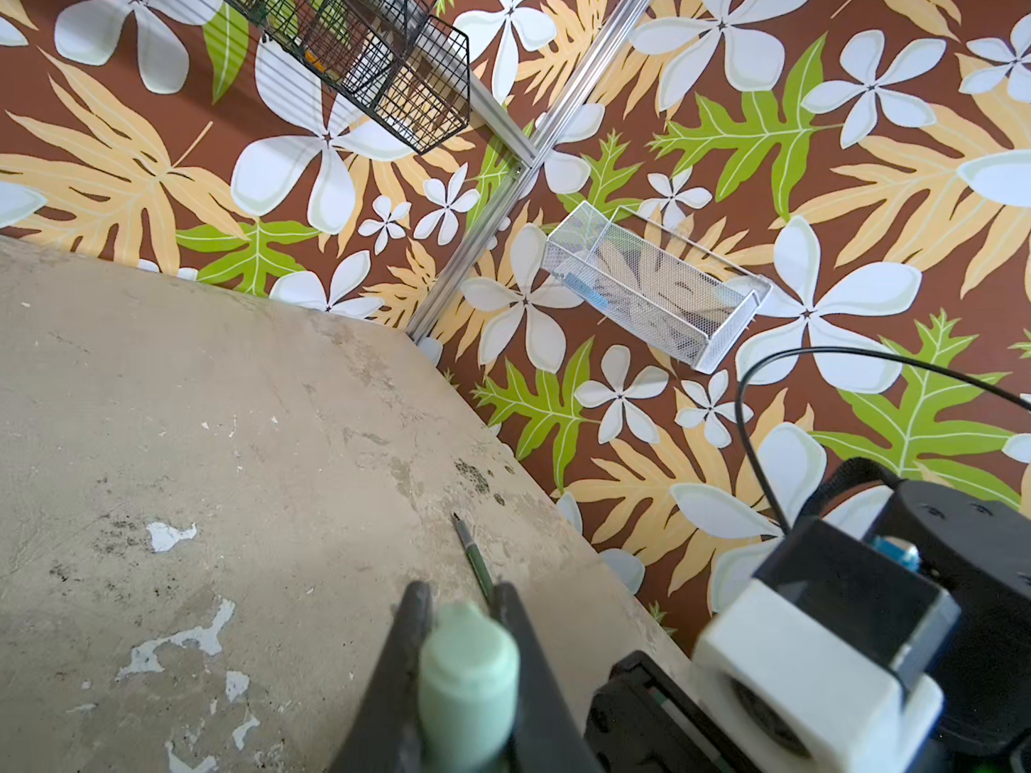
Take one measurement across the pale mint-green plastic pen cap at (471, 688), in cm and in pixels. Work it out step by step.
Actual size: about 1.4 cm
Edge pixels: (418, 686), (517, 690)
Size in the image = sqrt((517 - 418)^2 + (690 - 686)^2) = 99 px
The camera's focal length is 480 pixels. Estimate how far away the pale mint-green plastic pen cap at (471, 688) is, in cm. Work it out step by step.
Distance = focal length * actual size / size in the image = 480 * 1.4 / 99 = 6.8 cm
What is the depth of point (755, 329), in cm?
66.7
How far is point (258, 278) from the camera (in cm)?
67.9
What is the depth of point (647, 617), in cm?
62.2
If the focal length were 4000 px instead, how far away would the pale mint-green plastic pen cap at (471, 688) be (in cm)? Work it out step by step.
Distance = focal length * actual size / size in the image = 4000 * 1.4 / 99 = 56.6 cm
